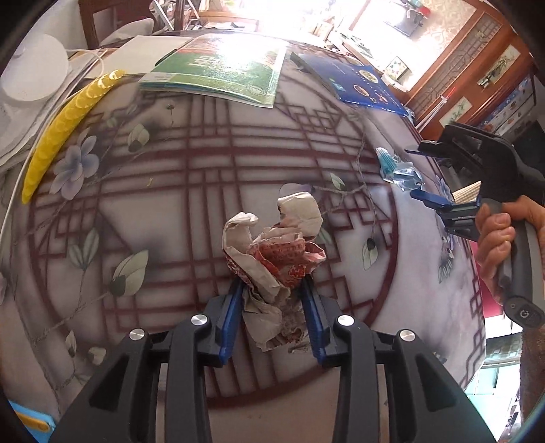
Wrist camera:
Of the two, point (386,104) and point (229,316), the one nearest the camera is point (229,316).
The estimated distance from point (229,316) to point (235,168) is 5.4 inches.
The camera is separated from point (211,242) by 6.0 inches.
By my estimate, point (419,86) is 60.6 inches from the camera.
The distance between the lens and point (235,168) is 7.1 inches.
